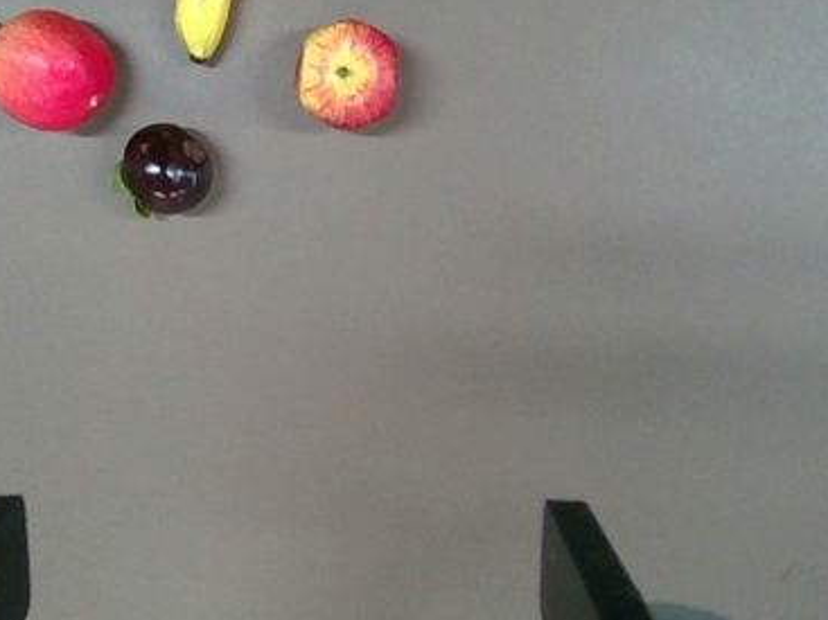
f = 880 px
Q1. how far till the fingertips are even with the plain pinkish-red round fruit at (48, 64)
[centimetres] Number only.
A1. 39

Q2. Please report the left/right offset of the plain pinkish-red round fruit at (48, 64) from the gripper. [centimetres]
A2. left: 17

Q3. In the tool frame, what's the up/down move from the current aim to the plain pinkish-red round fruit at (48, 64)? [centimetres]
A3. up: 12

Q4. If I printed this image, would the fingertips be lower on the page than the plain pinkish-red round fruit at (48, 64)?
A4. yes

